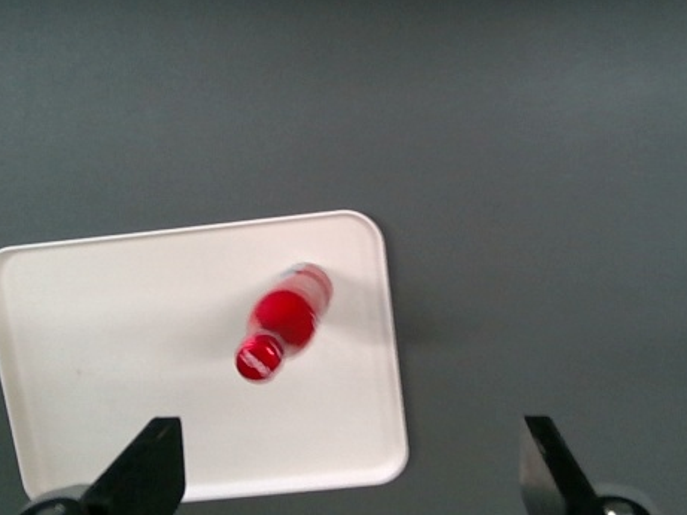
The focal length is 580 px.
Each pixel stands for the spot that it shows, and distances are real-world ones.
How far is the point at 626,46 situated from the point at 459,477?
1.443ft

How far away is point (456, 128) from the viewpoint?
517 millimetres

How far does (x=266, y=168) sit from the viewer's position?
0.536 metres

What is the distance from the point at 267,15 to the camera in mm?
513

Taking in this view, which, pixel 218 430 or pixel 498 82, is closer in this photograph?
pixel 498 82

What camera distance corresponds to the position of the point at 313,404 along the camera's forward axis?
56.8 centimetres

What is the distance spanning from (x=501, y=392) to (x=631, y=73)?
1.060 ft

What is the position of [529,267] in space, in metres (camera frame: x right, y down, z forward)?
(0.176, 0.009, 0.533)

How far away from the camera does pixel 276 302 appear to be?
16.88 inches

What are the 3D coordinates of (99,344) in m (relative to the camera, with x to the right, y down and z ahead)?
(-0.235, 0.083, 0.573)

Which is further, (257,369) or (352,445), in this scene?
(352,445)

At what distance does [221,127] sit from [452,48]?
8.79 inches

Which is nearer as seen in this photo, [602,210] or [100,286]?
[602,210]

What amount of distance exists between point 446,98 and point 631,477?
0.414 meters

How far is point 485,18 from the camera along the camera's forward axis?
50.0 cm

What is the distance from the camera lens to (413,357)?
0.555 meters

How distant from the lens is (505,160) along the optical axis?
519mm
